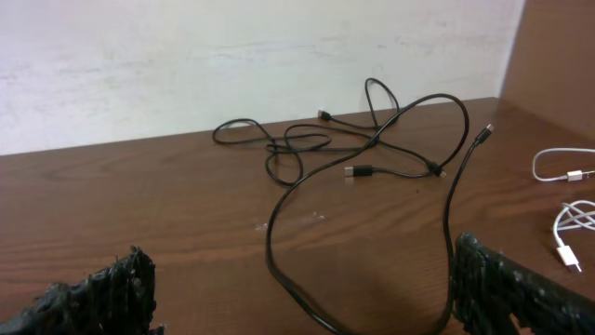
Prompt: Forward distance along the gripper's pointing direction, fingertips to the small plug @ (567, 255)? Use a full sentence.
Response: Only counting the approach direction, the small plug @ (567, 255) is forward of the fingertip plane by 15.2 centimeters.

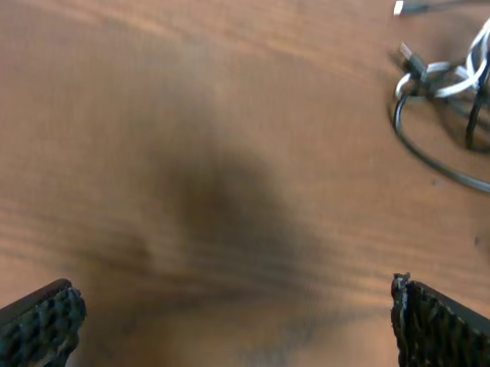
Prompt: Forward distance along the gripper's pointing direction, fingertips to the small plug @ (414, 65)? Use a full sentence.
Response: Only counting the approach direction, the small plug @ (414, 65) is forward of the fingertip plane by 21.7 centimeters.

